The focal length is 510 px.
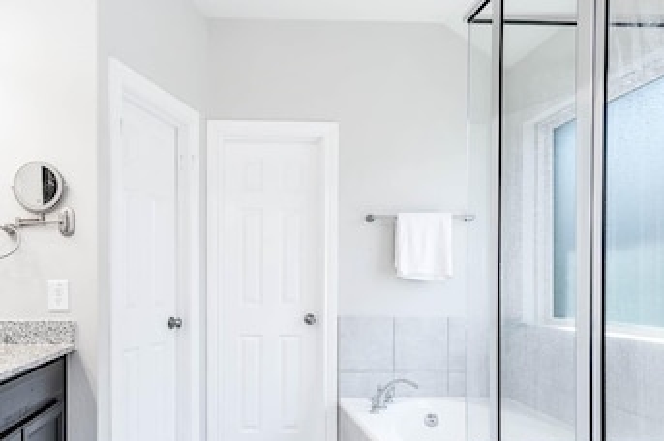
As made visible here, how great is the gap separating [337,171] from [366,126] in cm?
32

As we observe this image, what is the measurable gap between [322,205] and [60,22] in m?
1.62

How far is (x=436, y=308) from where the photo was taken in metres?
3.14

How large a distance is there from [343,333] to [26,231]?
1.79 m

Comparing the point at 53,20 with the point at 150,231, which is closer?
the point at 53,20

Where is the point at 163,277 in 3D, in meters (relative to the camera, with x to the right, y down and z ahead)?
(-0.88, 0.30, 2.53)

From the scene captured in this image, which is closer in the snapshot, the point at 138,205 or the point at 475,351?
the point at 475,351

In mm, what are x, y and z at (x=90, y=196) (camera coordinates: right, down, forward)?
(-969, -97, 1943)

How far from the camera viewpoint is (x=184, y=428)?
255cm

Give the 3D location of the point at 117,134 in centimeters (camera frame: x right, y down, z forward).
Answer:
(-92, -36, 211)

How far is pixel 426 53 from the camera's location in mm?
3322

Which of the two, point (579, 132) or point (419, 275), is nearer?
point (579, 132)

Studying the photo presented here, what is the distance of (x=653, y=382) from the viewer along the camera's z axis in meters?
0.99

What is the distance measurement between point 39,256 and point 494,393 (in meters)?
1.69

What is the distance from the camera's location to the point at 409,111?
3.26 metres

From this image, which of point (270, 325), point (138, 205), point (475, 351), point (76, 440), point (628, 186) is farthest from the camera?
point (270, 325)

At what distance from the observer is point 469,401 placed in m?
1.51

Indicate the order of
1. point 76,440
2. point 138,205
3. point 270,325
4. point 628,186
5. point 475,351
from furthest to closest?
1. point 270,325
2. point 138,205
3. point 76,440
4. point 475,351
5. point 628,186

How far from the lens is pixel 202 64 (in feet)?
9.69

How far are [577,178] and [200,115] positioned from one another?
2.18m

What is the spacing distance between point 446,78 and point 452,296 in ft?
4.25

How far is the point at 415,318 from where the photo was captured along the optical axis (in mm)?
3099
